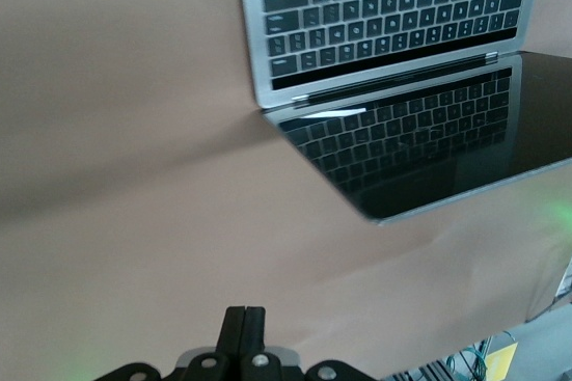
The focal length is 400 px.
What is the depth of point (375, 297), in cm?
59.2
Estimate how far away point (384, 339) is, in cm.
66.2
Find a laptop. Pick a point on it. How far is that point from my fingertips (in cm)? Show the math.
Where the fingertips would meet: at (245, 330), depth ≈ 16.4 cm
Laptop: at (386, 28), depth ≈ 37.5 cm
Ahead = object depth − fingertip depth = 37.5 − 16.4 = 21.1 cm
Right of the fingertips ≈ 11.9 cm
Down from the fingertips ≈ -20.2 cm
Distance = √(ahead² + right² + down²) = √(21.1² + 11.9² + (-20.2)²) = 31.5 cm
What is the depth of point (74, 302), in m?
0.423
